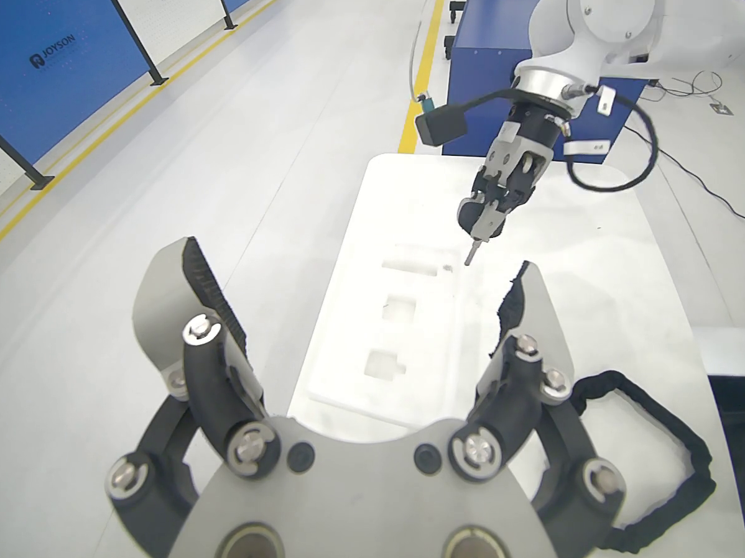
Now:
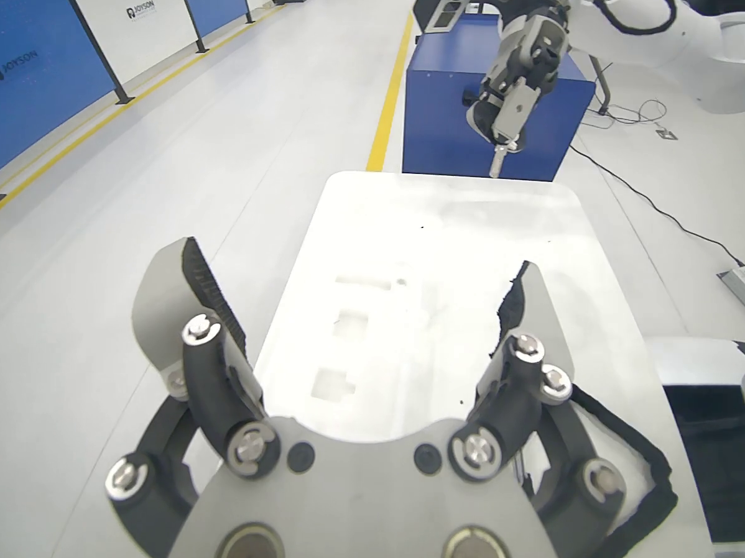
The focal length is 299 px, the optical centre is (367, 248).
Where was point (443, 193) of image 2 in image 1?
hidden
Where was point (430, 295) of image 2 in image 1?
[475, 281]
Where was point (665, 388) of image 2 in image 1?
[710, 378]
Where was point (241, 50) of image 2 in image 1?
[269, 24]
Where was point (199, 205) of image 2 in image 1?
[236, 186]
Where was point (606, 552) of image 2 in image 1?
[644, 531]
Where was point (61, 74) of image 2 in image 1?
[98, 57]
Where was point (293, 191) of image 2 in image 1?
[326, 171]
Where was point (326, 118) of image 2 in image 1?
[357, 94]
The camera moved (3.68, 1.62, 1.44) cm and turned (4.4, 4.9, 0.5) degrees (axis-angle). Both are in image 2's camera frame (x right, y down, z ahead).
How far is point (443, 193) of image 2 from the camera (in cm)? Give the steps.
Same point in image 1: hidden, so can't triangulate
Estimated depth ≈ 70.8 cm
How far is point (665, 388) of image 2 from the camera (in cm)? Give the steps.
Same point in image 1: (710, 378)
Lens distortion: too large to triangulate
Estimated depth ≈ 61.7 cm
